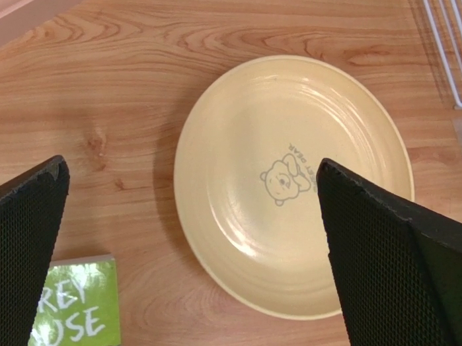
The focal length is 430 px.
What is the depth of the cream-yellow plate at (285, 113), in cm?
34.4
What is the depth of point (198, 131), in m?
0.33
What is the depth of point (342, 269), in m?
0.12
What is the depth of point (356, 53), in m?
0.40
